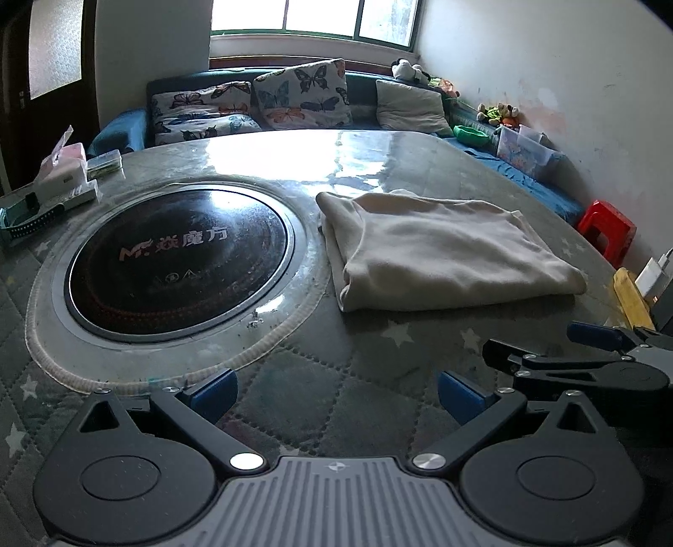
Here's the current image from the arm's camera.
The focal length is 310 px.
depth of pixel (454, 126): 214.4 centimetres
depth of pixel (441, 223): 29.2 centimetres
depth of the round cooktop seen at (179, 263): 24.7 centimetres
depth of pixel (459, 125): 213.8 centimetres
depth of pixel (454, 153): 59.3 centimetres
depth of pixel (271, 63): 181.8 centimetres
